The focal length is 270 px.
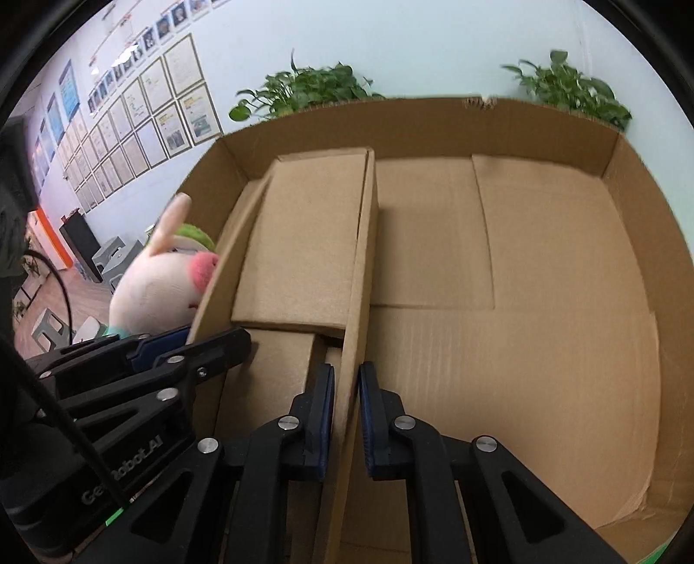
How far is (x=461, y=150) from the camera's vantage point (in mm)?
214

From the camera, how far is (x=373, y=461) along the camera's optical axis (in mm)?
65

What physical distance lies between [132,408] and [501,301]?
20.1 centimetres

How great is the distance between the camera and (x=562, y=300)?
0.149 meters

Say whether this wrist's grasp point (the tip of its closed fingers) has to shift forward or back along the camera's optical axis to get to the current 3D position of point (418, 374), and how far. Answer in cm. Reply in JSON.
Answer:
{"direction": "forward", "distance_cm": 2.3}

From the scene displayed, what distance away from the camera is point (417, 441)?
0.065 metres

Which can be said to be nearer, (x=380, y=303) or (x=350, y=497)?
(x=350, y=497)

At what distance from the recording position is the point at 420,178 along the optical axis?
0.731ft

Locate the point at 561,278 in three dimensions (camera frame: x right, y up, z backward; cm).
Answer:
(16.3, 1.8, -15.5)

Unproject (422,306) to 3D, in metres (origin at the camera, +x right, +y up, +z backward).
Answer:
(0.049, -0.003, -0.170)

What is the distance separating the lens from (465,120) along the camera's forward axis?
0.185 meters

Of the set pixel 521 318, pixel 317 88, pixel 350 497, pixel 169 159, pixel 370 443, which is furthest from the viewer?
pixel 169 159

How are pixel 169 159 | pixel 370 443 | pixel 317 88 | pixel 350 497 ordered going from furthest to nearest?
pixel 169 159 → pixel 317 88 → pixel 350 497 → pixel 370 443

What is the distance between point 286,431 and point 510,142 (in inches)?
11.51

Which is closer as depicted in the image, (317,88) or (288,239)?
(288,239)

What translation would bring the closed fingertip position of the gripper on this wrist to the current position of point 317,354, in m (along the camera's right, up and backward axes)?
(-0.015, 0.011, 0.000)

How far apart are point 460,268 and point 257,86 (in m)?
1.158

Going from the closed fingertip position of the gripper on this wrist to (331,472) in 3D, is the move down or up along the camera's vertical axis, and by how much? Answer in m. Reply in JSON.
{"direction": "down", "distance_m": 0.025}

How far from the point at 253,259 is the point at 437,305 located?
0.118 m

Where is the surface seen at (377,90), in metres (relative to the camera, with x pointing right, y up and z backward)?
(0.114, 0.781, -0.755)

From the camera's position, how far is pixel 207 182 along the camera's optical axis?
22.3 centimetres

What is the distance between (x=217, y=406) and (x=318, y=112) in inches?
9.84

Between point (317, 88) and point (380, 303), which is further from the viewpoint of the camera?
point (317, 88)

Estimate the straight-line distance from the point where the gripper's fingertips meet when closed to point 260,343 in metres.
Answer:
0.048

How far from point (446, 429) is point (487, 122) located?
25.5cm

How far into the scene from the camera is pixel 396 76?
27.37 inches

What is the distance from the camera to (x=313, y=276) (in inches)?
5.36
